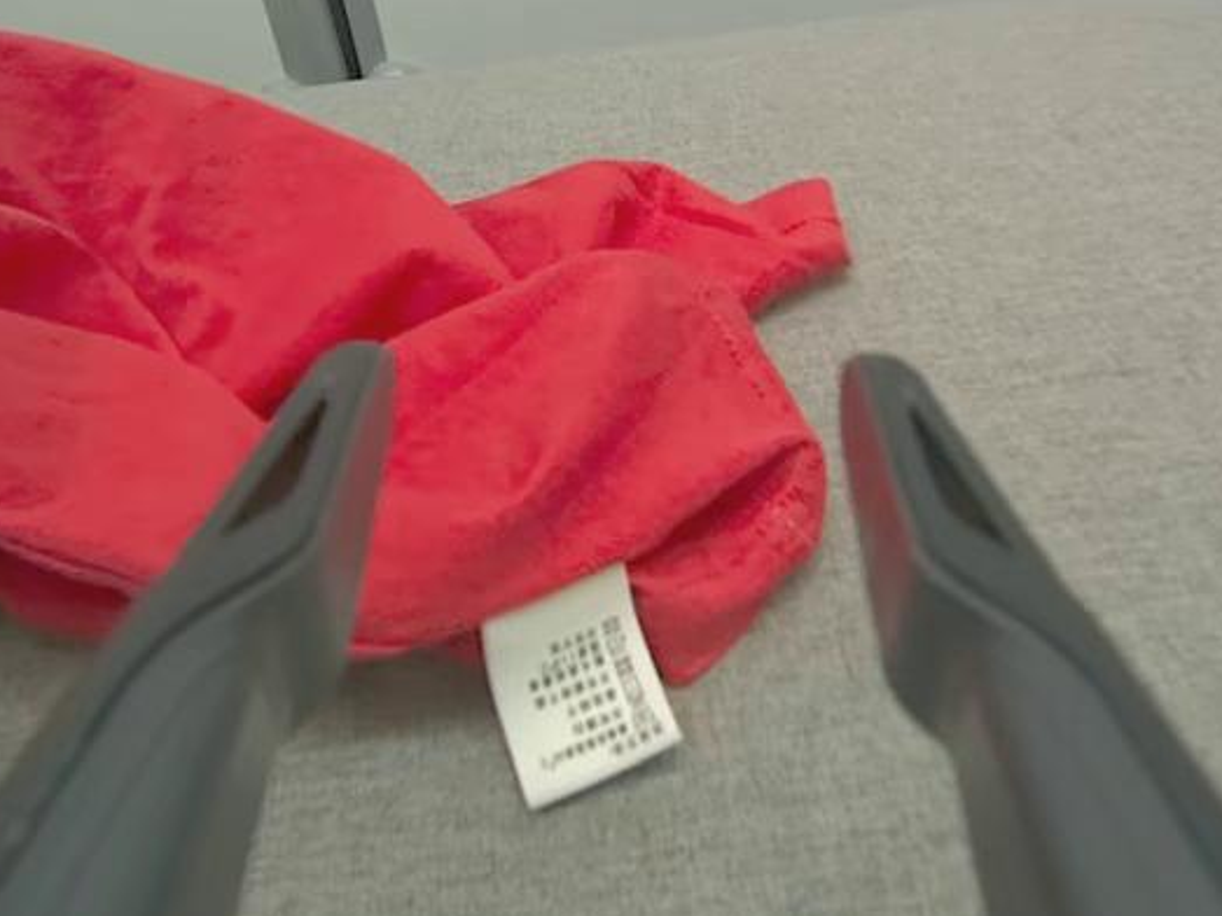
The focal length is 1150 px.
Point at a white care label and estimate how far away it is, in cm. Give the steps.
Location: (578, 690)
Edges: (545, 595), (606, 779)
Size in pixels = √((606 − 545)² + (779 − 595)²) = 194 px
Real size ≈ 2.9 cm
Depth = focal length × real size / size in pixels = 1150 × 2.9 / 194 = 17.2 cm
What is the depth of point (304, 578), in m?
0.080
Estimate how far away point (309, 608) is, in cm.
8.0
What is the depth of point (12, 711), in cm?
19.2
